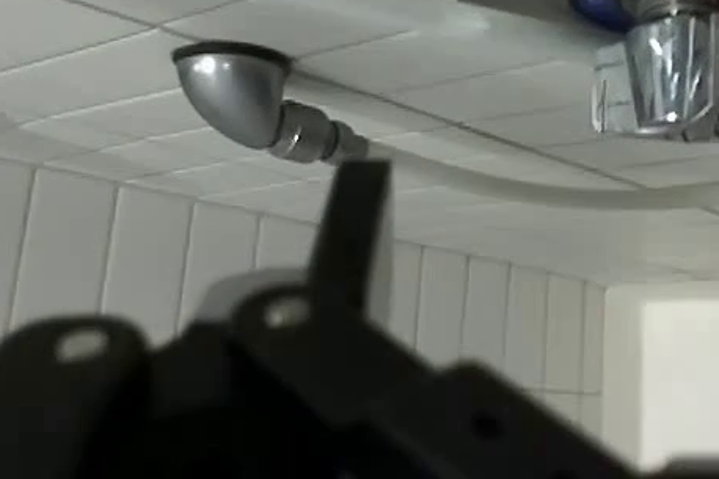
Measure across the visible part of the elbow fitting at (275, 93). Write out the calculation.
Physical size ≈ 5.0 cm
Edges: (248, 149), (291, 63)
Size in the image = √((291 - 248)² + (149 - 63)²) = 96 px
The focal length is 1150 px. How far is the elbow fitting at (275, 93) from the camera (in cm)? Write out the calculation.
Distance from the camera = focal length · physical size / size in the image = 1150 · 5.0 / 96 = 59.9 cm
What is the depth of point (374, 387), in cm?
9.9
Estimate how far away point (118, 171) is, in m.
0.914
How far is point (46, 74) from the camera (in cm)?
64.4
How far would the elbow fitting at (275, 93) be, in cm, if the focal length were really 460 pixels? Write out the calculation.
Distance from the camera = focal length · physical size / size in the image = 460 · 5.0 / 96 = 24.0 cm
